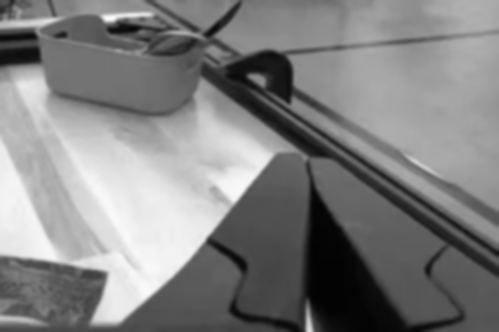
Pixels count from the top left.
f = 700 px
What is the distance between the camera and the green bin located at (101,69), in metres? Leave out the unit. 0.64
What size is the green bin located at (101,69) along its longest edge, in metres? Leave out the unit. 0.15
